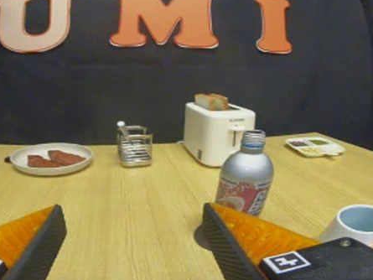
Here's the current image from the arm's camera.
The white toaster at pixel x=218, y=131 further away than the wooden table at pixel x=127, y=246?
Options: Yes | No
Yes
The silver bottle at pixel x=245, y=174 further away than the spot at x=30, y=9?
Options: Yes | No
No
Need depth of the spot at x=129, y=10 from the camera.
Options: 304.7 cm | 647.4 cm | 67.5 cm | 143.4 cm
67.5 cm
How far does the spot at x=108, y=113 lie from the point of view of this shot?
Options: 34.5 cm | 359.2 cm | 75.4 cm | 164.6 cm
75.4 cm
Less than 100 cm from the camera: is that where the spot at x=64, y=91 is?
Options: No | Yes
Yes
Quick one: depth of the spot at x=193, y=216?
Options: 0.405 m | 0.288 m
0.405 m
